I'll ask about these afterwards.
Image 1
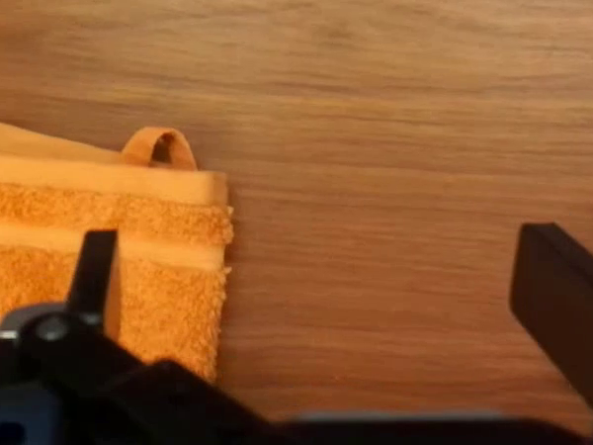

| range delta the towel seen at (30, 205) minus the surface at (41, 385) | 175 millimetres |
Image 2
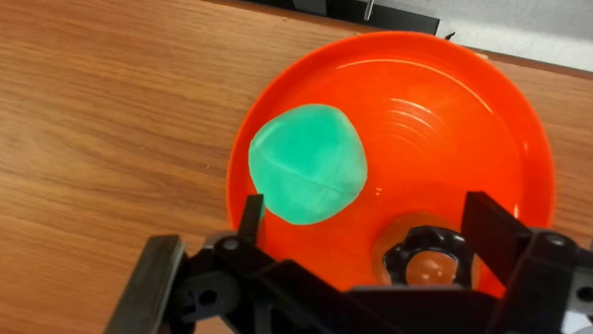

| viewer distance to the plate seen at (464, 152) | 221 millimetres |
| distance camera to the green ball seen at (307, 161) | 182 millimetres |
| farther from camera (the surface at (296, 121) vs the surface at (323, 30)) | The surface at (323, 30) |
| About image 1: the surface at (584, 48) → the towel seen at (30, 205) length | 231 millimetres |
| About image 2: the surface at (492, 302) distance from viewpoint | 91 millimetres |
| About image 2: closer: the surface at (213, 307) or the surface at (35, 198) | The surface at (213, 307) |
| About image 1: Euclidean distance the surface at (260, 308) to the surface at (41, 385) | 206 millimetres |
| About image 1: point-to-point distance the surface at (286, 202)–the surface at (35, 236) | 104 millimetres |
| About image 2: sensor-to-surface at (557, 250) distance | 110 millimetres |
